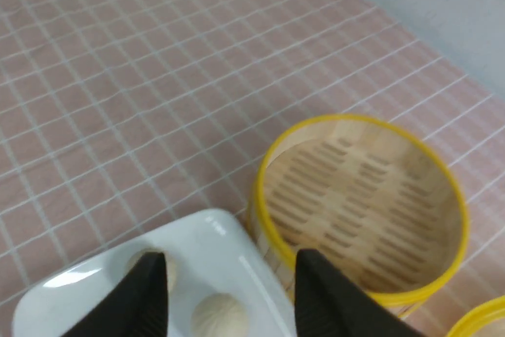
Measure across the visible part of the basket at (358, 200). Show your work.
Actual size ~ 22.7 cm
Edges: (252, 188), (468, 235)
Apparent size = sqrt((468 - 252)**2 + (235 - 188)**2) = 221 px
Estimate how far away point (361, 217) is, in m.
0.51
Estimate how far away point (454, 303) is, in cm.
48.0
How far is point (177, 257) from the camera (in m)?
0.48
